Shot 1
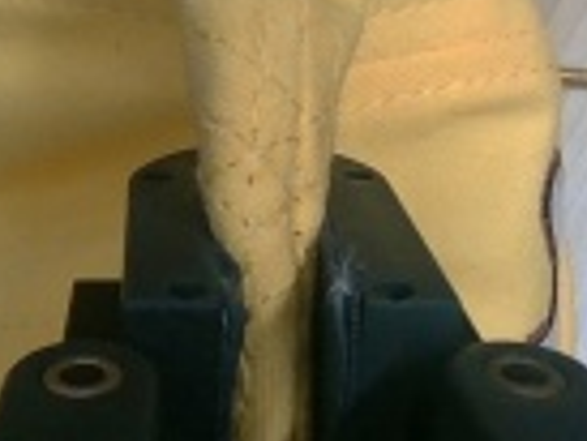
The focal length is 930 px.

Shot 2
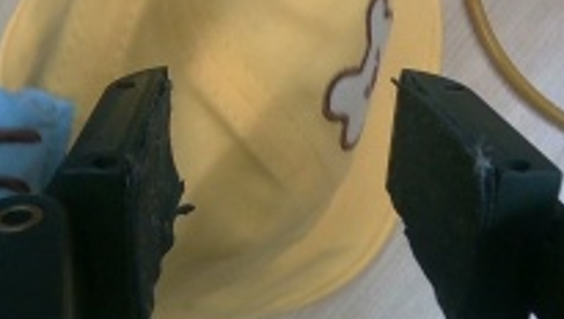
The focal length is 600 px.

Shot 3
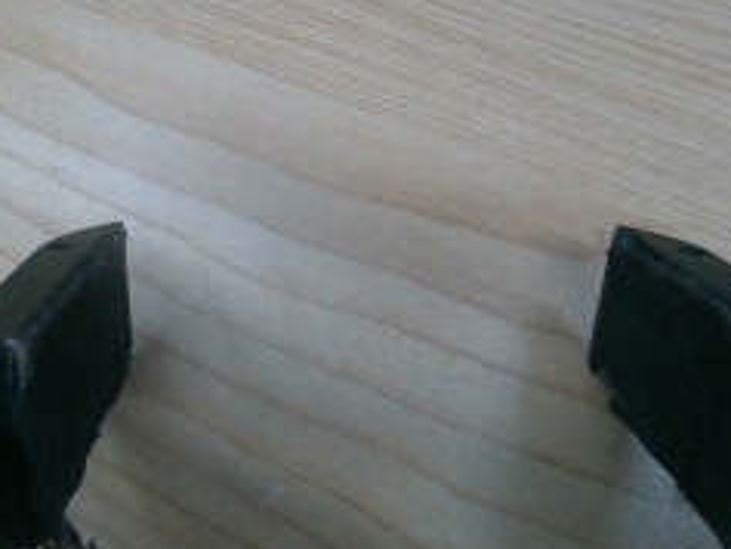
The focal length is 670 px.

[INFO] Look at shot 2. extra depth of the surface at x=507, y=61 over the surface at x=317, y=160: 8.1 centimetres.
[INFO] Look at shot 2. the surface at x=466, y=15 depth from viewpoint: 25.4 centimetres.
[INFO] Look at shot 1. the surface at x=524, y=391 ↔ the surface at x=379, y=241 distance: 2.2 centimetres.
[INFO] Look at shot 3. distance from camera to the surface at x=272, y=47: 13.0 centimetres.
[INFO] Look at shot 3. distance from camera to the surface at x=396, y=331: 10.7 centimetres.
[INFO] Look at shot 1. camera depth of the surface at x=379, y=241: 9.2 centimetres.
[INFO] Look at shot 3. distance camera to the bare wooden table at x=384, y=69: 13.0 centimetres.
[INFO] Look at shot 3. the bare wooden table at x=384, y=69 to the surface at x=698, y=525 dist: 9.1 centimetres.
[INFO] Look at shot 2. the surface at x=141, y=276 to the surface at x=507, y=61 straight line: 20.7 centimetres.
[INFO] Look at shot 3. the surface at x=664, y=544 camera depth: 9.8 centimetres.
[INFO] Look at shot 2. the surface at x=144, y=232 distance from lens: 8.2 centimetres.
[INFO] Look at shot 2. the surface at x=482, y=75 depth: 25.1 centimetres.
